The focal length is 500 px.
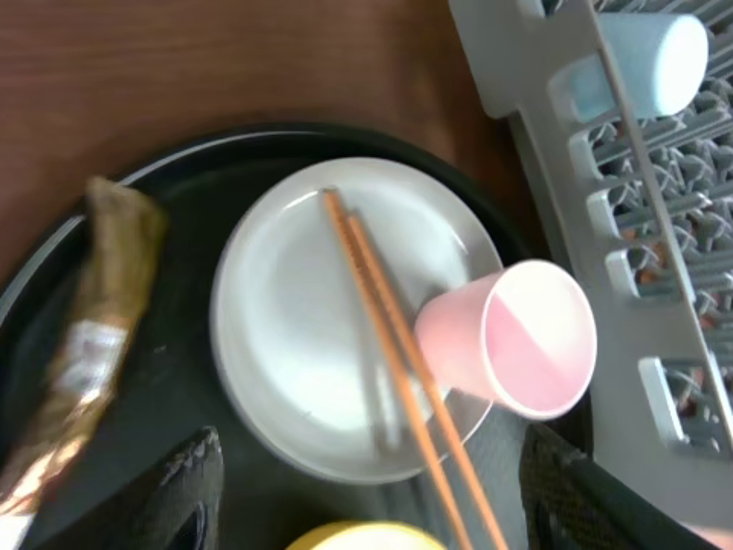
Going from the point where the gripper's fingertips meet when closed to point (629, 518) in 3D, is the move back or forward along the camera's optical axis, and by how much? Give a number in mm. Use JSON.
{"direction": "back", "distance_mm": 36}

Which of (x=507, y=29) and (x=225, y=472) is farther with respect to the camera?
(x=507, y=29)

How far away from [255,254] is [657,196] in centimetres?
23.3

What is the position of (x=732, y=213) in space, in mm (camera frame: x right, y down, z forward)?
(350, -59, 465)

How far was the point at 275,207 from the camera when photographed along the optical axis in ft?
0.928

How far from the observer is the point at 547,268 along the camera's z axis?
25.5 cm

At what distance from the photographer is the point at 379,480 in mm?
275

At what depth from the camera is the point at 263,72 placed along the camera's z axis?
1.026 ft

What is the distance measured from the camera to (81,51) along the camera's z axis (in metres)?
0.273

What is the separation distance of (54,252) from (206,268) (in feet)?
0.238

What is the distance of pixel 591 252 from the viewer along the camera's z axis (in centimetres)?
32.5

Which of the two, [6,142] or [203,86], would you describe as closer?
[6,142]

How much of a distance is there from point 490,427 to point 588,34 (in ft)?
0.832

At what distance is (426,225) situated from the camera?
331 mm

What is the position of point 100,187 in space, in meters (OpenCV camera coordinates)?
(-0.128, -0.042, 0.239)

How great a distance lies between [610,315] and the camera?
0.323 m

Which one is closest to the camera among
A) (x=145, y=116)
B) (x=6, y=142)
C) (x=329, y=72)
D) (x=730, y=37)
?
(x=6, y=142)

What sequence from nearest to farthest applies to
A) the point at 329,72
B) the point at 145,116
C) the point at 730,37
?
the point at 145,116
the point at 329,72
the point at 730,37

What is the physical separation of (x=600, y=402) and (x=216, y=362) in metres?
0.263

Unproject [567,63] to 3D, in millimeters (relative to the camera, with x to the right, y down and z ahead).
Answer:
(126, -133, 307)

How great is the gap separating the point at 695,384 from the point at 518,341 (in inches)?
5.20

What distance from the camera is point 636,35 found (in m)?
0.295

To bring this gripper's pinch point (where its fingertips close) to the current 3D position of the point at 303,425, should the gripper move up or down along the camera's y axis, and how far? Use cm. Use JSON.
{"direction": "down", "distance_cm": 5.0}

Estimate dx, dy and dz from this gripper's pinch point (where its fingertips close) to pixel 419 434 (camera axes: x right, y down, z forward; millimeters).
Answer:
(29, 57, 188)

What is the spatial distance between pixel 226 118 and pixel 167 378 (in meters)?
0.154

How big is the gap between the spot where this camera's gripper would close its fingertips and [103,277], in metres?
0.184
